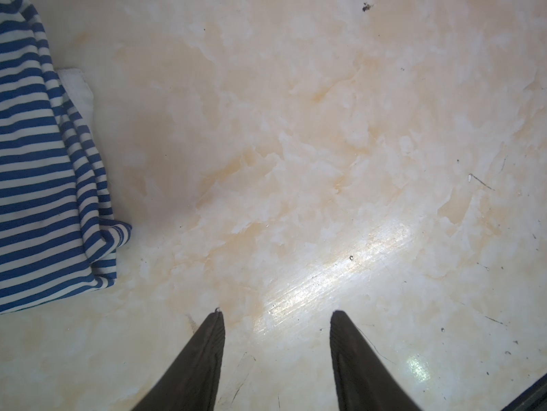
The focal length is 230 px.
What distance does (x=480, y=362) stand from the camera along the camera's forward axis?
0.805ft

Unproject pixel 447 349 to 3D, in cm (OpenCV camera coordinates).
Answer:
(17.6, 13.6, 23.7)

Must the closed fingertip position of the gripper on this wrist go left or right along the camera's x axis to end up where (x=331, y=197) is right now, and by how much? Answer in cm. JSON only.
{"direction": "right", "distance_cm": 5.2}

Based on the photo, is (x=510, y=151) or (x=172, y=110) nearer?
(x=172, y=110)

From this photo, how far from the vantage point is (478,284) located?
0.780 ft

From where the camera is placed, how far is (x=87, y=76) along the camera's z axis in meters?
0.164

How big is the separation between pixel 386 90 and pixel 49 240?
0.917 ft

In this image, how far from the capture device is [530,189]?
0.242 m

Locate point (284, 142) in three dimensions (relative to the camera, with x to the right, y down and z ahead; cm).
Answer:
(1.0, -5.0, 19.2)

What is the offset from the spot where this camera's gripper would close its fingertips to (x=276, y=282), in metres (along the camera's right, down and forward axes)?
(0.003, 0.013, 0.104)

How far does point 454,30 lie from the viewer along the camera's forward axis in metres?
0.213

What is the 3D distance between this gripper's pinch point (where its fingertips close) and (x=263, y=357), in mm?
131

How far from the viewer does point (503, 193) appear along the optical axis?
0.774 feet

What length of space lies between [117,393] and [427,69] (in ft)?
1.215

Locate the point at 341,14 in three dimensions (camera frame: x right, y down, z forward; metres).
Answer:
(0.059, -0.154, 0.193)

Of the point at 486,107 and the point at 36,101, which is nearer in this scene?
the point at 36,101

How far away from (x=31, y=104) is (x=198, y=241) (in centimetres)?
13.7

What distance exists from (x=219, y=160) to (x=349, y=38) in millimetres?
150

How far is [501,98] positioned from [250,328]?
0.320 m

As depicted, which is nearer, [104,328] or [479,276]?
[104,328]

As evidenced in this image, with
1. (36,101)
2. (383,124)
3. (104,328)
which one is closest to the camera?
(36,101)

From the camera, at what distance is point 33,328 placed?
0.170 m

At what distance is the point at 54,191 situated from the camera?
155 mm

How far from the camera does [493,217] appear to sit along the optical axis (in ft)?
0.773

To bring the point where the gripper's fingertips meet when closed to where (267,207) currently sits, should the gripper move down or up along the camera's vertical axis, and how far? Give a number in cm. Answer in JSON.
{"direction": "up", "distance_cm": 4.7}

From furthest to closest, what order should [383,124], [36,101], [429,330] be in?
[429,330] > [383,124] > [36,101]

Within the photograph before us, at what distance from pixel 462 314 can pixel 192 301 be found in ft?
0.866
